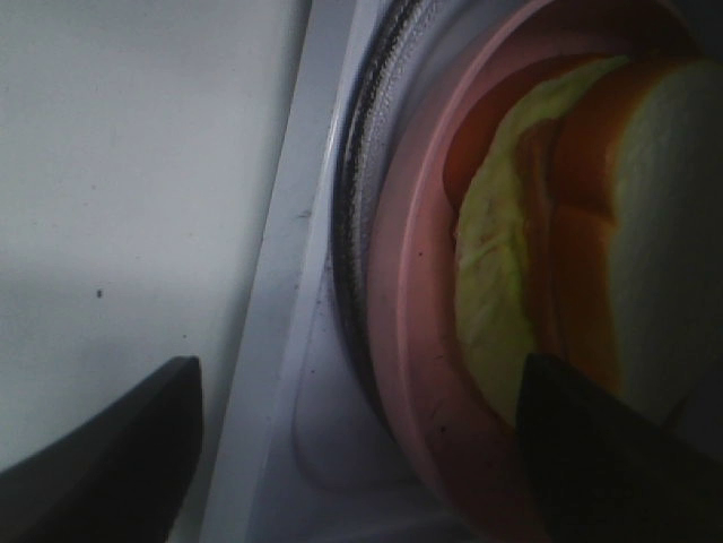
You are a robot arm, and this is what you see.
**Question:** left/right + up/down from the gripper's centerline to the sandwich seen at 589,227
a: right: 0.078m, then up: 0.011m
b: left: 0.078m, then up: 0.011m
**Answer:** a

**Question:** The turntable seen at 353,191 — how much sideways and how much up or down to line up?
a: left: 0.001m, then down: 0.026m
b: left: 0.001m, then up: 0.026m
**Answer:** b

**Question:** how far ahead along the gripper direction is the turntable seen at 353,191
a: 0.106m
b: 0.072m
c: 0.156m
**Answer:** b

**Question:** How far ahead, along the approach direction, is the sandwich seen at 589,227 from the gripper fingers?
a: 0.027m
b: 0.077m
c: 0.046m
**Answer:** b

